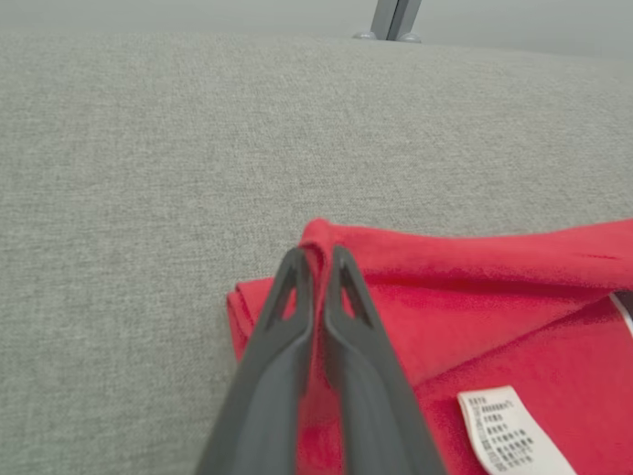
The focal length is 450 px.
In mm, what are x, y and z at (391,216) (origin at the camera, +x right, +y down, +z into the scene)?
(32, -9, 189)

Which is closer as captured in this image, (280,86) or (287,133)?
(287,133)

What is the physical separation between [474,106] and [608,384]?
0.173 metres

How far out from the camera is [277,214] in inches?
7.14

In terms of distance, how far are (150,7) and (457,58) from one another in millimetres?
404

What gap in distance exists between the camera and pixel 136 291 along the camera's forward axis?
151mm

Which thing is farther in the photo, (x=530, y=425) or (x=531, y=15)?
(x=531, y=15)

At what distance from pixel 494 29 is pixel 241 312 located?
2.209 ft

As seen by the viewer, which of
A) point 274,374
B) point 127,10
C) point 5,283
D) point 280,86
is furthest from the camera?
point 127,10

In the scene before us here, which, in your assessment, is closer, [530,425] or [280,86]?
[530,425]

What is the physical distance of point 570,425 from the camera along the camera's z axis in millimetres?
138

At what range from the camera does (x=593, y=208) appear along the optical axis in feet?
0.695

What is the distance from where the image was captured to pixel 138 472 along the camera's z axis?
4.64 inches

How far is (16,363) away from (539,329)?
0.550 feet

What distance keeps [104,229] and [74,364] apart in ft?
0.172

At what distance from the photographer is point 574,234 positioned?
0.181 meters

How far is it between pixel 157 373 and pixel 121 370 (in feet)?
0.035

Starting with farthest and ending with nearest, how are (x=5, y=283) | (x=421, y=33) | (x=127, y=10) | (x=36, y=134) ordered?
1. (x=421, y=33)
2. (x=127, y=10)
3. (x=36, y=134)
4. (x=5, y=283)

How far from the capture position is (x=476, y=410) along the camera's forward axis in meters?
0.134

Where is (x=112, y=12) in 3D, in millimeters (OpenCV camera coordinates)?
(-244, -270, 537)

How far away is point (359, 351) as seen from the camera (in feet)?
0.245

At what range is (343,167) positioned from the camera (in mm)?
206

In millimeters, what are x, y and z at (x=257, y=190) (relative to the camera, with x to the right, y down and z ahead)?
(-25, -19, 189)
